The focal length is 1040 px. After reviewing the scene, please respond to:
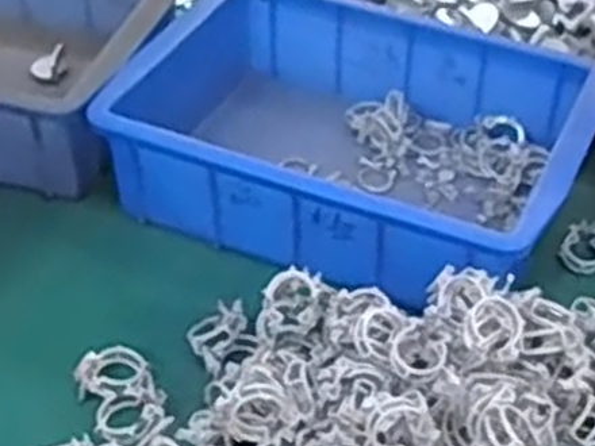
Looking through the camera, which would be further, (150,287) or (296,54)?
(296,54)

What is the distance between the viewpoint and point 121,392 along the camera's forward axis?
49.2 cm

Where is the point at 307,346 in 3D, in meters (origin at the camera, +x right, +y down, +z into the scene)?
(0.005, 0.057, 0.480)

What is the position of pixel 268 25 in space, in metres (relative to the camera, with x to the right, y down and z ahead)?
(-0.018, -0.125, 0.665)

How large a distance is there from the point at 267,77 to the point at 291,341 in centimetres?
25.1

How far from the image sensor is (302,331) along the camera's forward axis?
0.485 meters

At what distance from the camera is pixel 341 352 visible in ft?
1.513

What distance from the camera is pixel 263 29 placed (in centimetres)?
66.6

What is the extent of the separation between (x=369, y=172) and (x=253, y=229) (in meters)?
0.096

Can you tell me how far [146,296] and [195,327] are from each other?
0.039 metres

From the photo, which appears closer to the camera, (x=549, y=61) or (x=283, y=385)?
(x=283, y=385)

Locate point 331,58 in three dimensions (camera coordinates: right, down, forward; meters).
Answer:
(0.022, -0.104, 0.660)

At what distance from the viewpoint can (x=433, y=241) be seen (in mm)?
496

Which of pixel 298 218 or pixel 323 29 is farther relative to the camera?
pixel 323 29

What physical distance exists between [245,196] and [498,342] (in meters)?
0.168

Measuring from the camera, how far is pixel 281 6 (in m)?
0.654

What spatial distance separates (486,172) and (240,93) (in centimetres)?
17.1

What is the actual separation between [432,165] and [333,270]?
0.117 meters

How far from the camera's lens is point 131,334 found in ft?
1.721

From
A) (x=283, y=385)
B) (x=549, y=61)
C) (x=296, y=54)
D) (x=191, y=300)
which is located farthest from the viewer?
(x=296, y=54)

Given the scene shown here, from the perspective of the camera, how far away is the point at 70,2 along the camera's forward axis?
0.707 metres

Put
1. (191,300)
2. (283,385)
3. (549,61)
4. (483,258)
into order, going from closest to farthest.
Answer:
1. (283,385)
2. (483,258)
3. (191,300)
4. (549,61)

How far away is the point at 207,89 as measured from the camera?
648 mm
